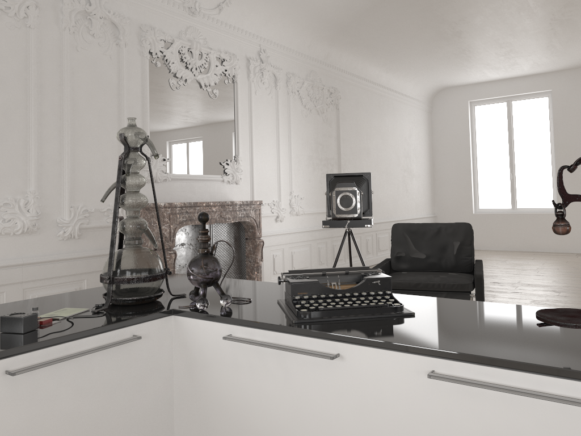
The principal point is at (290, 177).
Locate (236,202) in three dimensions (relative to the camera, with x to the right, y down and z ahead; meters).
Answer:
(-0.60, 0.27, 5.57)

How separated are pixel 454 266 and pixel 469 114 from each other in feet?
25.1

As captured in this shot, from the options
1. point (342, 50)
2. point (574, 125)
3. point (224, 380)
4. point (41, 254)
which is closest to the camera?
point (224, 380)

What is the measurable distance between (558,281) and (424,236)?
3138 millimetres

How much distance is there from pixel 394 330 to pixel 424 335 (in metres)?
0.08

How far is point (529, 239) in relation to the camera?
35.7 ft

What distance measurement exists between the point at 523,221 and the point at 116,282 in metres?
10.9

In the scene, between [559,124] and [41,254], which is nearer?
[41,254]

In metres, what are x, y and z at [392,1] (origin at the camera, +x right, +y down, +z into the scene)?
(1.34, -2.32, 6.61)

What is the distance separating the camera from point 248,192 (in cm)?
649

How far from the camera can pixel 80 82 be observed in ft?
15.2

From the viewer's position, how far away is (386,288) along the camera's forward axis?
1580 mm

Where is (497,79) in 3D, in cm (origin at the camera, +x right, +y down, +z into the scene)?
(463, -220, 1119)

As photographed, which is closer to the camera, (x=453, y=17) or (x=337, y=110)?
(x=453, y=17)

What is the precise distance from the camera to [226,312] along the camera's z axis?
1.56 meters

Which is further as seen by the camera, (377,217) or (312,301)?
(377,217)

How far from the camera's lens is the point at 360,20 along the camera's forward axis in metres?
7.27

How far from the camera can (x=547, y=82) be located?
10745mm

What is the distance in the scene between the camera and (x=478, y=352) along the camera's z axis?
1093mm

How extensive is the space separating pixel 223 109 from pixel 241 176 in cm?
88

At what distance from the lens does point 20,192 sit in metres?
4.13

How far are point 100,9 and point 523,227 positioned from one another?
9.65 meters

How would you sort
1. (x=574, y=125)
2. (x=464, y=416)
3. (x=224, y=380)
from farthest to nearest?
1. (x=574, y=125)
2. (x=224, y=380)
3. (x=464, y=416)
